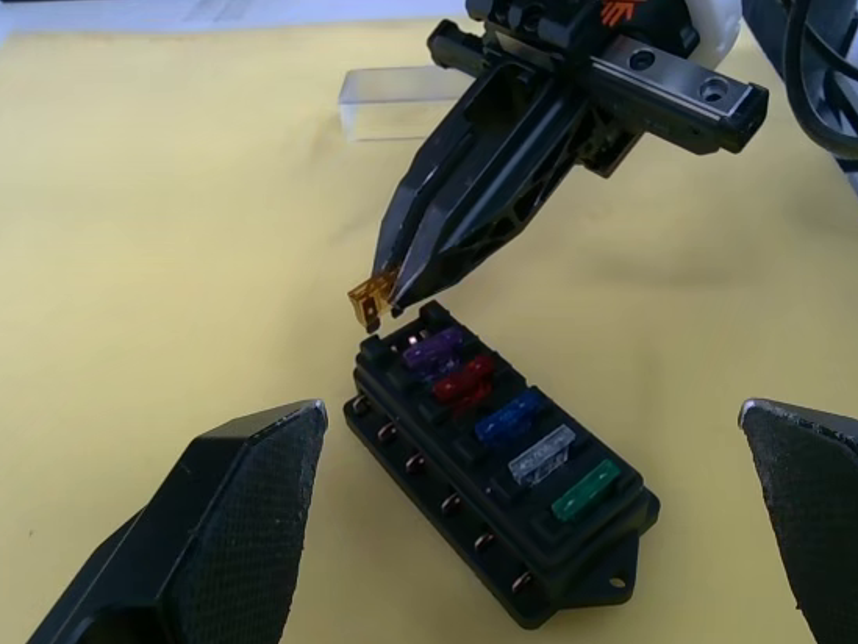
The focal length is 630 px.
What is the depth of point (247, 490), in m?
0.073
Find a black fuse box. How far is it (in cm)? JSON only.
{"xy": [546, 513], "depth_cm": 15.2}
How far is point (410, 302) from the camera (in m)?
0.179
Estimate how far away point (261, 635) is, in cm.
7.6
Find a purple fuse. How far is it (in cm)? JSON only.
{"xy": [432, 357], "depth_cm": 18.5}
